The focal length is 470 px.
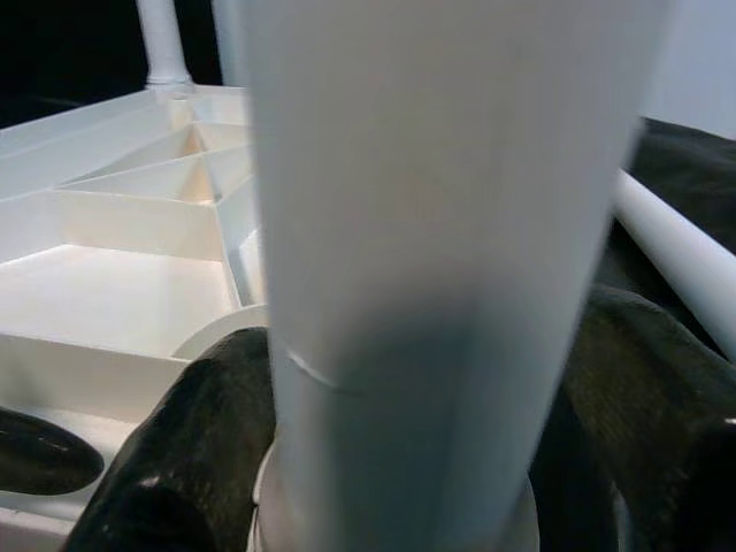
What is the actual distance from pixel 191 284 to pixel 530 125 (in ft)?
0.768

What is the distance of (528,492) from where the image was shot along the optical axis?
0.236ft

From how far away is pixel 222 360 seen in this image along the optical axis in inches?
2.88

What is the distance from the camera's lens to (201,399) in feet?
0.216

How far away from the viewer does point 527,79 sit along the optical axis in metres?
0.049

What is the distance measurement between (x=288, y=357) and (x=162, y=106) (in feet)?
1.711

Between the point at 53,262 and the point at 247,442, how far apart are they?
0.824 ft

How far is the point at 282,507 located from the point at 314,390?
2.6cm

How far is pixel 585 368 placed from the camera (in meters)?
0.072

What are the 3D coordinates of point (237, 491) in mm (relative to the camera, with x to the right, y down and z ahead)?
(-18, 31, 65)

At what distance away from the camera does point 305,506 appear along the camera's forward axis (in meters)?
0.069

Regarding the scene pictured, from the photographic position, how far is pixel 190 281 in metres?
0.257

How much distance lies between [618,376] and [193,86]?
56.1 centimetres

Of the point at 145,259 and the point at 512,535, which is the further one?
the point at 145,259

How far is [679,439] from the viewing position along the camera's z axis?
0.058 metres

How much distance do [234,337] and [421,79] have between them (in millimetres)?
54

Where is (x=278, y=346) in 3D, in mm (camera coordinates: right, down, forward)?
(-12, 10, 61)

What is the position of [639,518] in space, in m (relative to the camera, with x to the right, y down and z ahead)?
(0.036, 0.033, 0.062)

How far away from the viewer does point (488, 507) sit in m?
0.065
